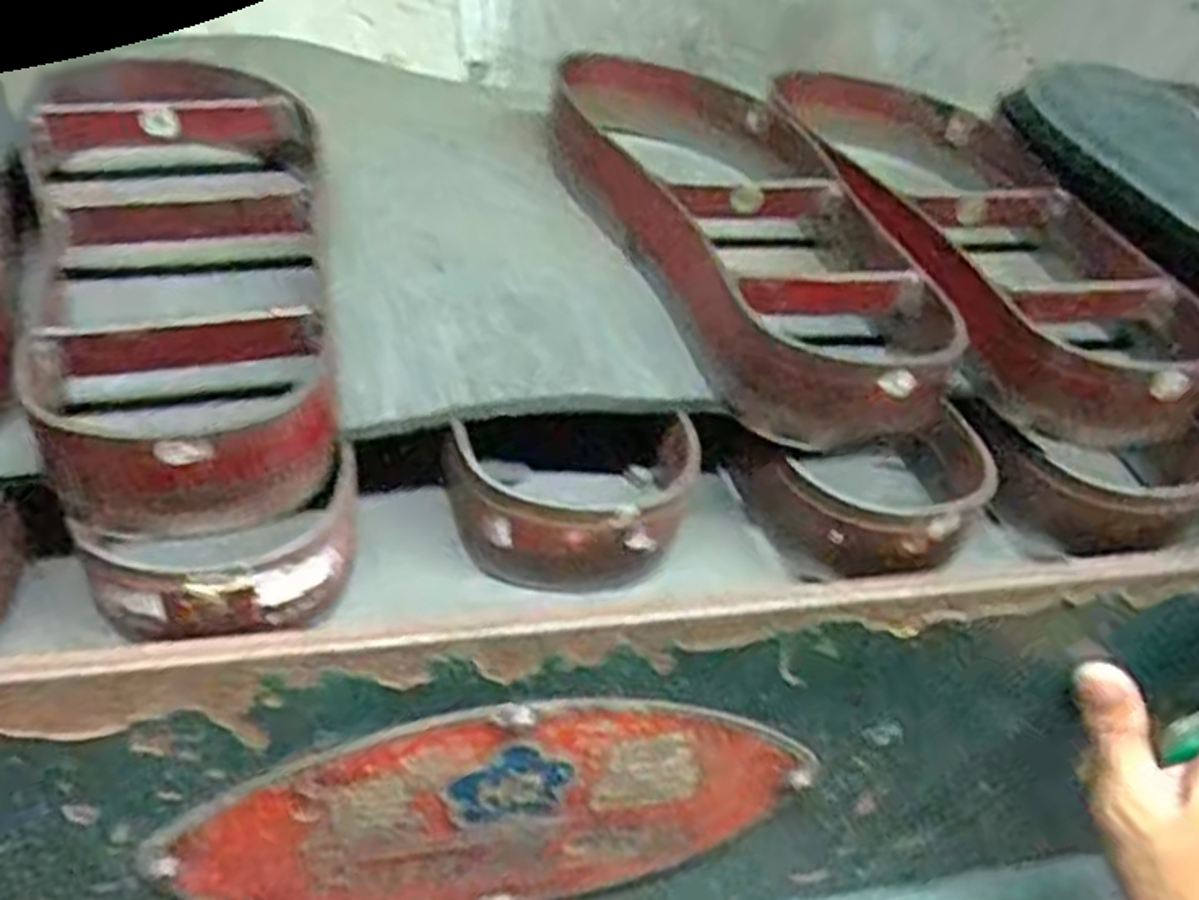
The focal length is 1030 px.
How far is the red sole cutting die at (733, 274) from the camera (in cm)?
46.6
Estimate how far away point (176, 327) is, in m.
0.35
